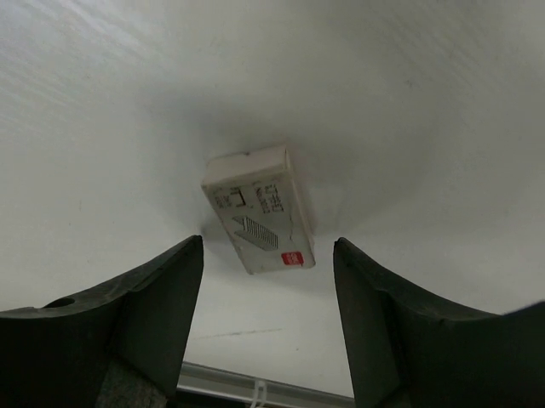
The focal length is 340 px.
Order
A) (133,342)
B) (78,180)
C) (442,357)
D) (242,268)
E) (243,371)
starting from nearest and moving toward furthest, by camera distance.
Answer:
(442,357) → (133,342) → (78,180) → (242,268) → (243,371)

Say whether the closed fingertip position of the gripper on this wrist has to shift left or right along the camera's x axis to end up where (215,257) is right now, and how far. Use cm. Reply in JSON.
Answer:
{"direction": "left", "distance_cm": 2.6}

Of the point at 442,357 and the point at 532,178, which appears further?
the point at 532,178

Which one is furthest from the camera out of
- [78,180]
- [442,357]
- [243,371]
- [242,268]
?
[243,371]

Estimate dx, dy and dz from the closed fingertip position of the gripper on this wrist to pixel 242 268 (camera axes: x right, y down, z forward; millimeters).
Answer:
(-13, 15, 20)

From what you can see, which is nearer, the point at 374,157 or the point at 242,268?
the point at 374,157

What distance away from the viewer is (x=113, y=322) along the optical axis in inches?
2.84

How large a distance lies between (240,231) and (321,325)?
120mm

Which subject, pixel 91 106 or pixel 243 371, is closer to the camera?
pixel 91 106

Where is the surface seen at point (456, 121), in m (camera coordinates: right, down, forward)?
(0.059, -0.027, 0.111)

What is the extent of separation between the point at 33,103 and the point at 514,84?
0.494 feet

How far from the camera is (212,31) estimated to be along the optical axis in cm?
9.0

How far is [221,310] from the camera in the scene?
20.0cm

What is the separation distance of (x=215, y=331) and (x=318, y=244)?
110 millimetres

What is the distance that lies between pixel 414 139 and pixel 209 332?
7.01 inches

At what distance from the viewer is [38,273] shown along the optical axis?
17.1cm

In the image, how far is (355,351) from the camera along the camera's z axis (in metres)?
0.11

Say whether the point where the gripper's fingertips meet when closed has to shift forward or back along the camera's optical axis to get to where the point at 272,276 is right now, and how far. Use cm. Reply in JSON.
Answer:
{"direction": "forward", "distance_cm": 2.6}

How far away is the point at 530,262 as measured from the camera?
0.17m

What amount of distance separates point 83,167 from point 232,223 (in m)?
0.06

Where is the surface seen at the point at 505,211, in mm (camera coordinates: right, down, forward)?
(97, 4, 142)

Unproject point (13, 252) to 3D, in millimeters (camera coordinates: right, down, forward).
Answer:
(-128, 25, 158)

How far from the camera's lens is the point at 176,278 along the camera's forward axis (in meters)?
0.11

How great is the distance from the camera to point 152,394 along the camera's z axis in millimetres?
94

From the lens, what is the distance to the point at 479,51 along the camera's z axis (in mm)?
95

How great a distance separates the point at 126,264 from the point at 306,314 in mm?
107

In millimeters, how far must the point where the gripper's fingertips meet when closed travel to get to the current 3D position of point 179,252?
42
